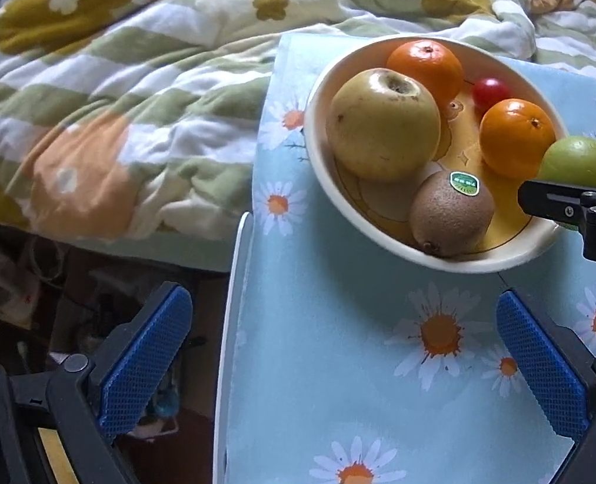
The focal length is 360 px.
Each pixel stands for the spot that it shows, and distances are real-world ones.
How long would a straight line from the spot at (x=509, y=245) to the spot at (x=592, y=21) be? 927 mm
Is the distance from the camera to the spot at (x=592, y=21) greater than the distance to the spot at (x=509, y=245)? yes
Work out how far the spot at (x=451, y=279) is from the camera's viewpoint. 215 mm
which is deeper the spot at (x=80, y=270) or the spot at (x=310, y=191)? the spot at (x=80, y=270)
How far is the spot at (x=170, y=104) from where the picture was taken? 511 mm
